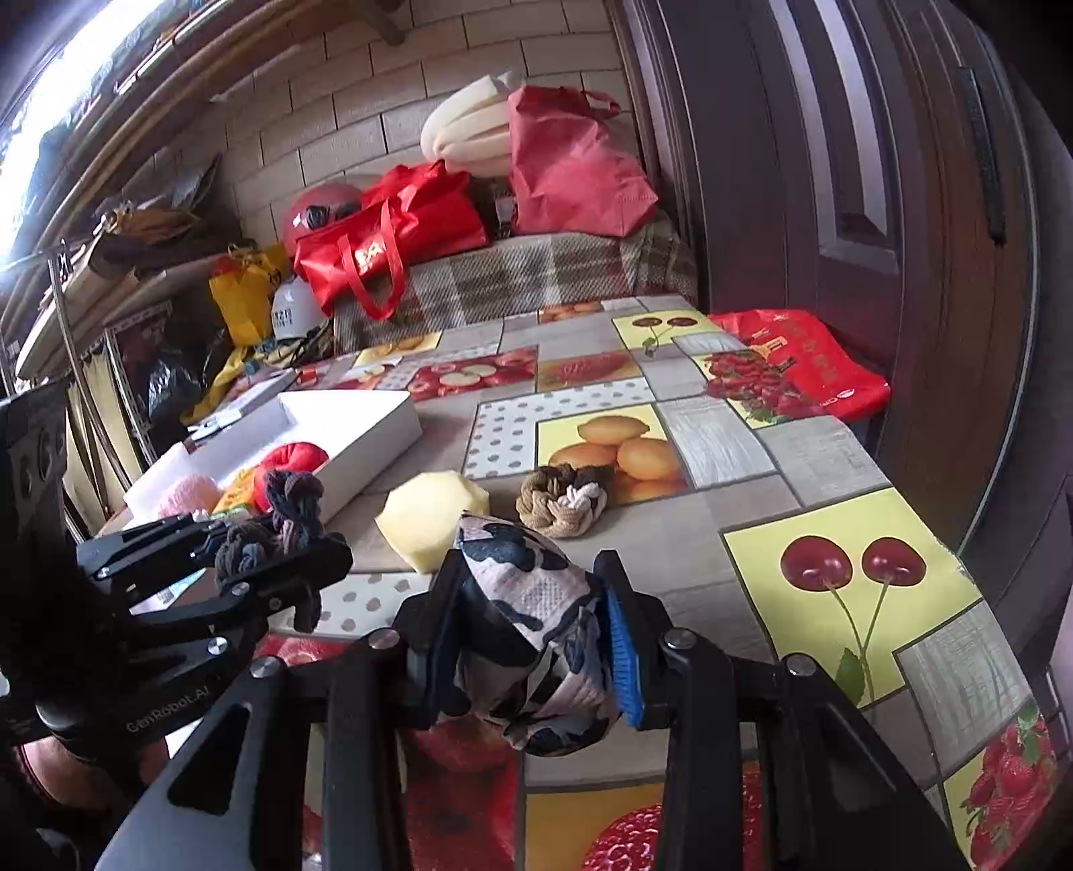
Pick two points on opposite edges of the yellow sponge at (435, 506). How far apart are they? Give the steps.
True span ≈ 6.2 cm
Edges: (394, 551), (464, 476)
Span in pixels = √((464 - 394)² + (551 - 476)²) = 103 px
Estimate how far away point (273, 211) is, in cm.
92.7
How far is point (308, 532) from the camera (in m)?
0.142
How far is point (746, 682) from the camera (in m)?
0.065
